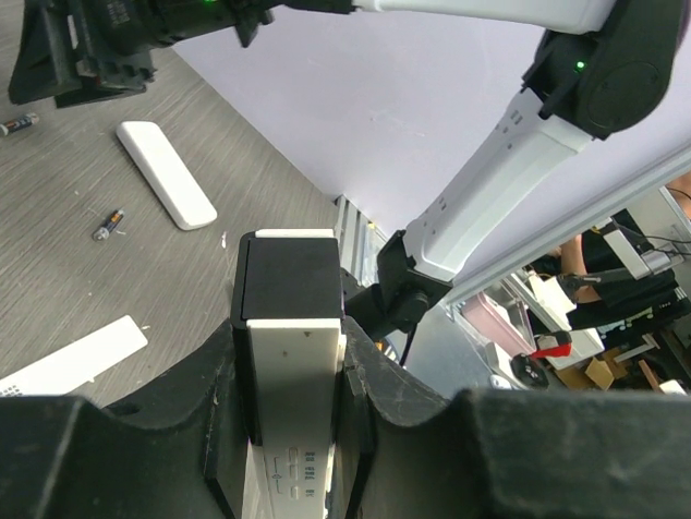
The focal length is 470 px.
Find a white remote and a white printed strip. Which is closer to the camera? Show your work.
White remote: at (149, 147), depth ~ 49.8 cm
White printed strip: at (69, 367), depth ~ 32.4 cm
Comparison: 32.4 < 49.8
Answer: white printed strip
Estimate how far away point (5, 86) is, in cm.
42.5
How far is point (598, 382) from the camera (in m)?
3.999
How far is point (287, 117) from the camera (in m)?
0.753
